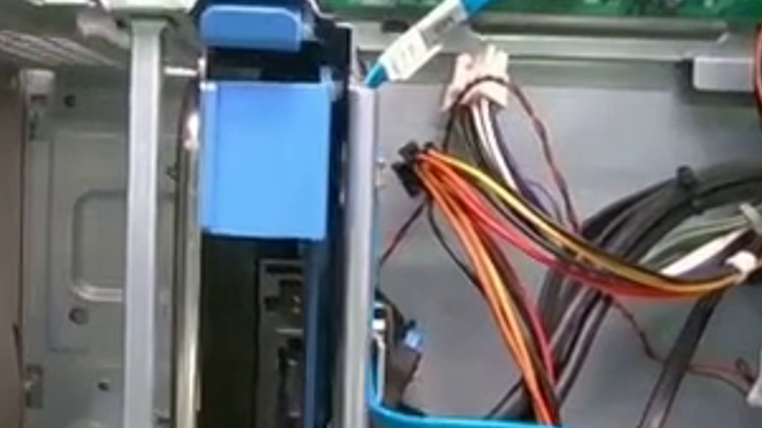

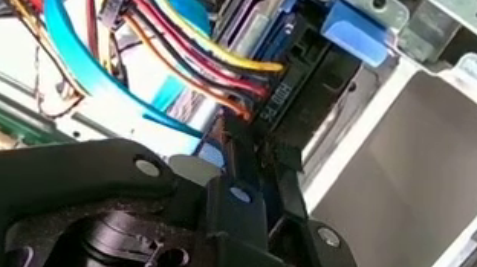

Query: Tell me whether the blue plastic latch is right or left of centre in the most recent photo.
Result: Right.
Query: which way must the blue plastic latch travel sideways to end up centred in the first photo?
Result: Right.
